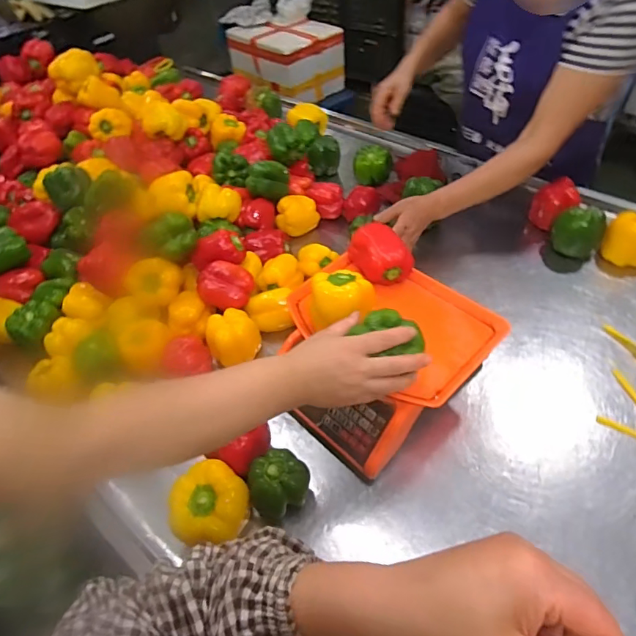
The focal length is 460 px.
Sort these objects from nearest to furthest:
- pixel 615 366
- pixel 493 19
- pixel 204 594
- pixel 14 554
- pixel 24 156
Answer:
1. pixel 204 594
2. pixel 14 554
3. pixel 615 366
4. pixel 493 19
5. pixel 24 156

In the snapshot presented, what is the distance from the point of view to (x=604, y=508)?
1.986ft

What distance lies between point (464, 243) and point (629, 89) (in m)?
1.838

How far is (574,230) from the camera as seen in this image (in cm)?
88.0

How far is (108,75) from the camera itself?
1444 mm

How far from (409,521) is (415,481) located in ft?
0.180

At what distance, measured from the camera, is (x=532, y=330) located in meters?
0.802

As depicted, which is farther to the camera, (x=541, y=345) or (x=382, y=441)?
(x=541, y=345)

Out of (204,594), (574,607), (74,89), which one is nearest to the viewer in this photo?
(574,607)

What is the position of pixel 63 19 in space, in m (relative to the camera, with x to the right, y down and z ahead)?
(-0.845, -0.991, 1.534)

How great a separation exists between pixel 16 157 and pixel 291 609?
133.0 centimetres

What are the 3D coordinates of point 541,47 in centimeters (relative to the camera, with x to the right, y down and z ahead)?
(41.4, -50.2, 85.8)

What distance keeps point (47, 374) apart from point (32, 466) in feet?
0.951

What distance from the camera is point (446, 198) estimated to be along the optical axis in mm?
895

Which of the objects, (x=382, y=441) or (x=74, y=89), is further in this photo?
(x=74, y=89)

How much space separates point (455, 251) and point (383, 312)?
68.3 centimetres

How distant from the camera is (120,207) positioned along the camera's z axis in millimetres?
914

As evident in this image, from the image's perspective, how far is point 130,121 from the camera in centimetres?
116.3

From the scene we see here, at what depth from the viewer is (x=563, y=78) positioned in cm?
82.8

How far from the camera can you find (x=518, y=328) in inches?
31.73

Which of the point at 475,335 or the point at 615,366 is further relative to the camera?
the point at 615,366

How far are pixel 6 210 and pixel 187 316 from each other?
0.611 metres

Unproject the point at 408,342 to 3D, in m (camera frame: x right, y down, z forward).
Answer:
(0.102, 0.028, 0.523)
